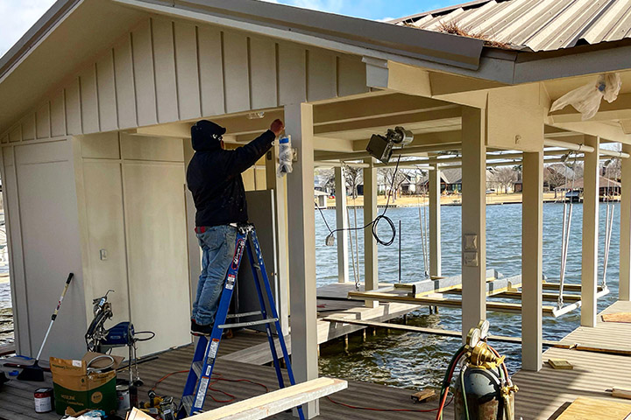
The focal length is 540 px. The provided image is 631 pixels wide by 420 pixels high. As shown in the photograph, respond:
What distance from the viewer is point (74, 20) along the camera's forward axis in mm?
4961

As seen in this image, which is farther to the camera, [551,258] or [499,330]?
[551,258]

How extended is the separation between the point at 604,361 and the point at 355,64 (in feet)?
14.2

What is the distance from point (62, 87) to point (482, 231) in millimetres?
4554

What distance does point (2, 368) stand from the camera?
610cm

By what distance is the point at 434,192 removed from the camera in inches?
446

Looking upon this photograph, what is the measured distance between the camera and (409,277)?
74.5 feet

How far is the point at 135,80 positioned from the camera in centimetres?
518

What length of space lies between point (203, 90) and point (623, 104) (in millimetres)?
4013

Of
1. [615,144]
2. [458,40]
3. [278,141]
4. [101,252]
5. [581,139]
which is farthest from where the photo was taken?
[615,144]

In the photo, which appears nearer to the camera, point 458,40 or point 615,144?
point 458,40

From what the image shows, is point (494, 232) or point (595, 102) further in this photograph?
point (494, 232)

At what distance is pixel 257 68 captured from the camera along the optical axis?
427 centimetres

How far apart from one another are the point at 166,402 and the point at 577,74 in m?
3.63

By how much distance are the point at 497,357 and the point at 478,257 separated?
182 centimetres

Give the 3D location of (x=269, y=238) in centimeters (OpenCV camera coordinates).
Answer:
(-58, 36, 686)

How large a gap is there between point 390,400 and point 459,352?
6.43ft

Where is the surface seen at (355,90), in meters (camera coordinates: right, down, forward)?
(0.28, -0.83, 3.75)

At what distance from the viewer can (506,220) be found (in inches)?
1843

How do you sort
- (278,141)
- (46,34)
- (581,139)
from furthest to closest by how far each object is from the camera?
(581,139) > (46,34) > (278,141)

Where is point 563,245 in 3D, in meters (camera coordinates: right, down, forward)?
(3.28, 0.47, 7.18)

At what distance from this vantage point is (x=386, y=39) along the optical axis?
10.9 ft

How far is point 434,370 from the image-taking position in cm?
782
